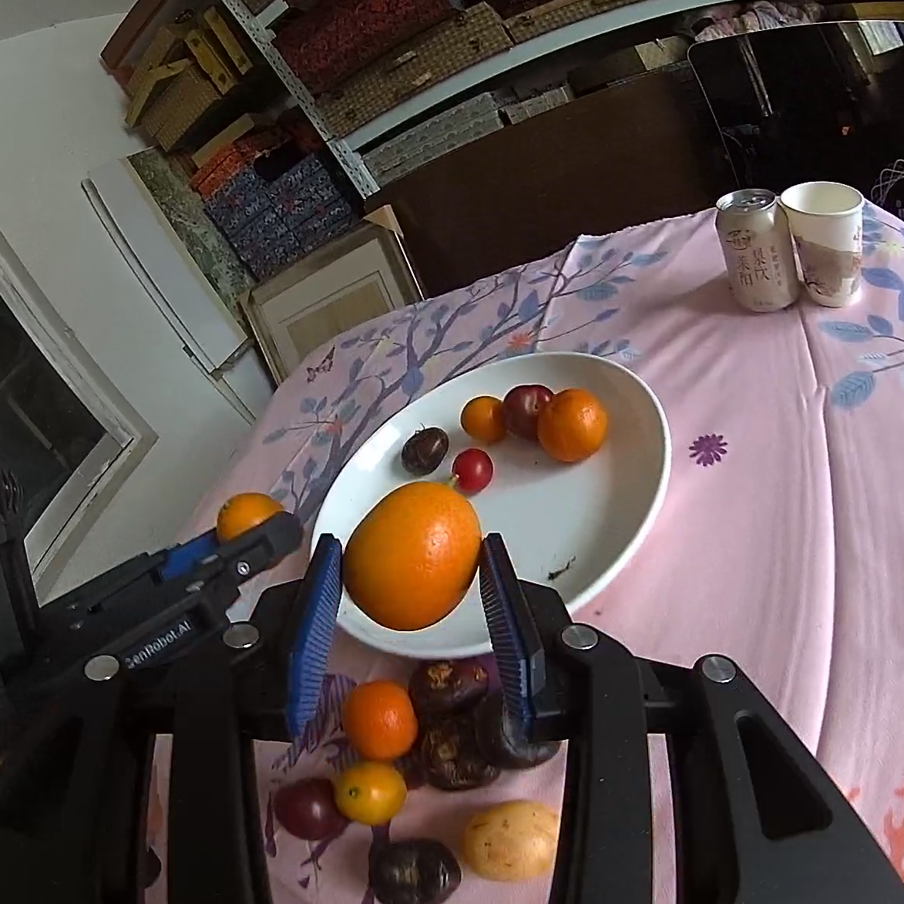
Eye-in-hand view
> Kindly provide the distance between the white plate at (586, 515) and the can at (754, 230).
Taking depth into account, the white plate at (586, 515) and the can at (754, 230) are 0.246 m apart.
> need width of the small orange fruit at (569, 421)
The real-world width of the small orange fruit at (569, 421) is close to 0.046 m.
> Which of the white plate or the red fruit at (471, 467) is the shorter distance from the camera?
Looking at the white plate and the red fruit at (471, 467), what sits nearer the lens is the white plate.
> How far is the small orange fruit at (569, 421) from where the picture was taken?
Looking through the camera, the small orange fruit at (569, 421) is about 0.281 m away.
